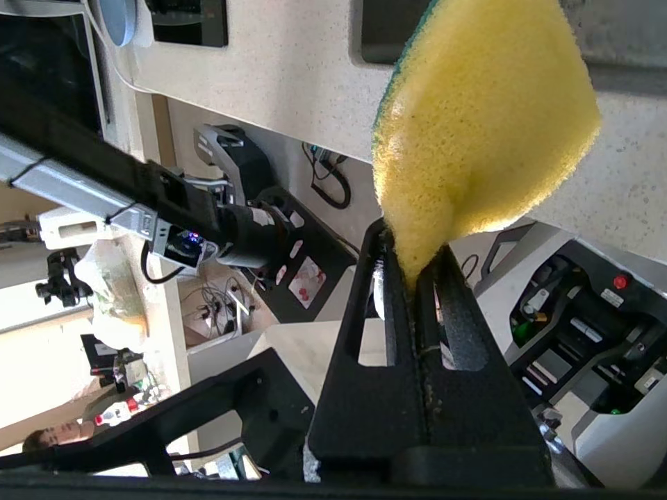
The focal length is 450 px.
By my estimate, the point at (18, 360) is 3886 mm from the camera.
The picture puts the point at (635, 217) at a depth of 285 mm.
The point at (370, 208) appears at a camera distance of 1840 mm.
